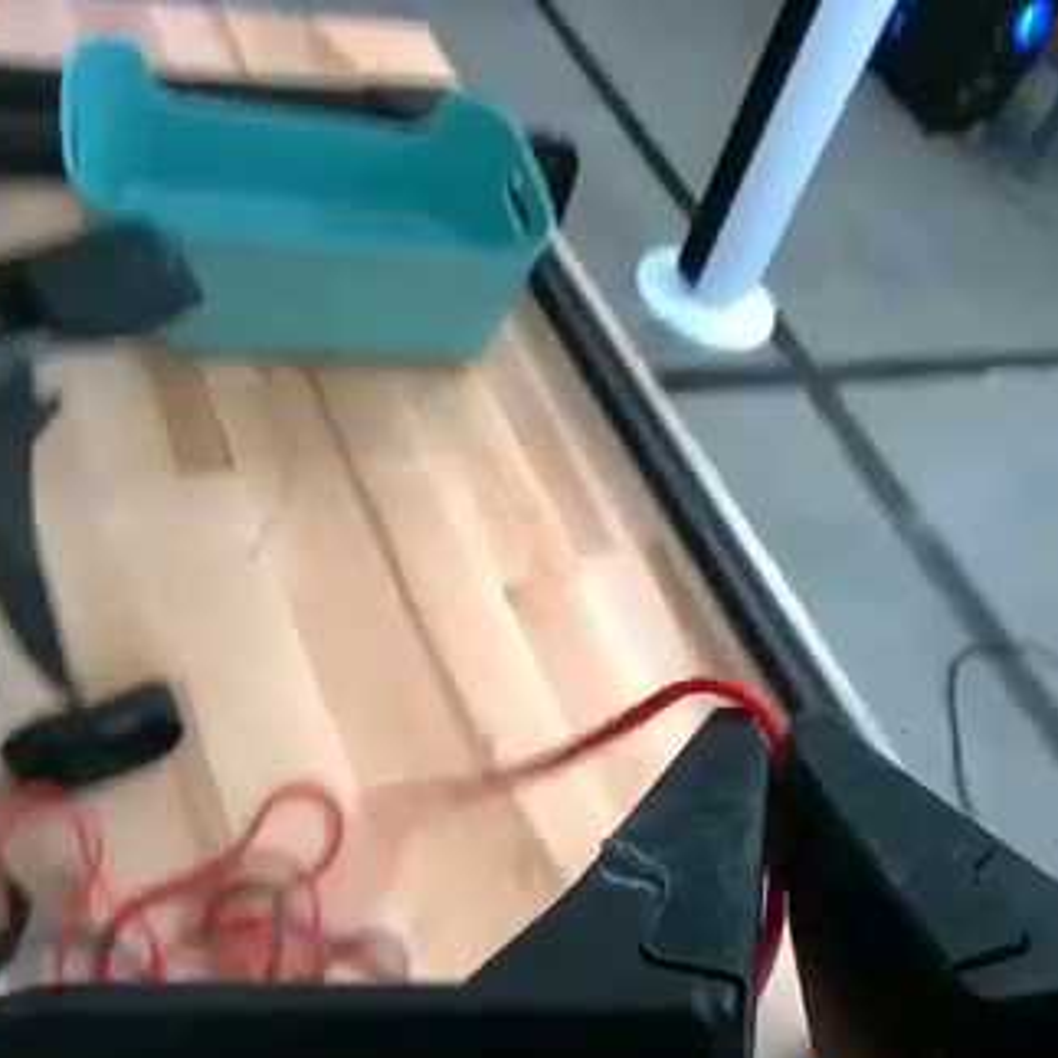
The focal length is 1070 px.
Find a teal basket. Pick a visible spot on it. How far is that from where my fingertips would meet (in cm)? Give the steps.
Where the fingertips would meet: at (789, 764), depth ≈ 10.9 cm
Teal basket: at (316, 250), depth ≈ 44.1 cm
Forward = object depth - fingertip depth = 44.1 - 10.9 = 33.2 cm
Right of the fingertips ≈ -16.4 cm
Down from the fingertips ≈ -15.7 cm
Straight-line distance = √(forward² + right² + down²) = √(33.2² + (-16.4)² + (-15.7)²) = 40.2 cm
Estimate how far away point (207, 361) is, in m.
0.48
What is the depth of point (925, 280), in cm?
247.0
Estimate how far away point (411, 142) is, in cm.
55.6
